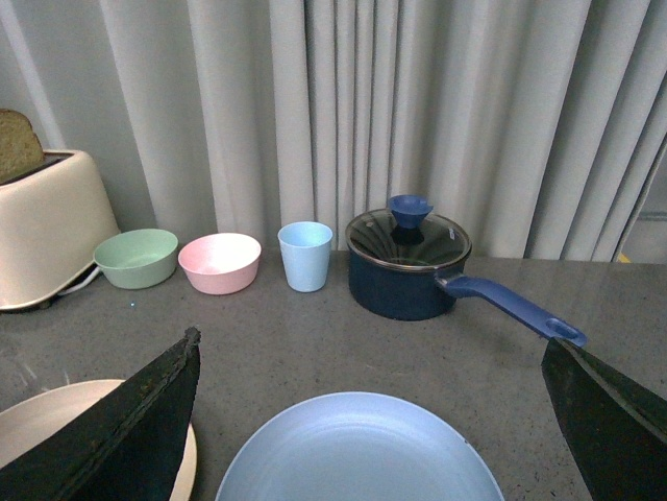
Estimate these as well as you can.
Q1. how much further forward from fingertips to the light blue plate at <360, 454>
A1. About 0.154m, forward only.

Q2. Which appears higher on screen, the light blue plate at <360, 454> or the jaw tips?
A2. The jaw tips are higher in the picture.

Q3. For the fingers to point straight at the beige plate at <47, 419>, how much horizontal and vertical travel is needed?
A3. I'd say 0.274m left and 0.252m down.

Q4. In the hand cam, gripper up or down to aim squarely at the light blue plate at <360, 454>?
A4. Head down to aim at the light blue plate at <360, 454>.

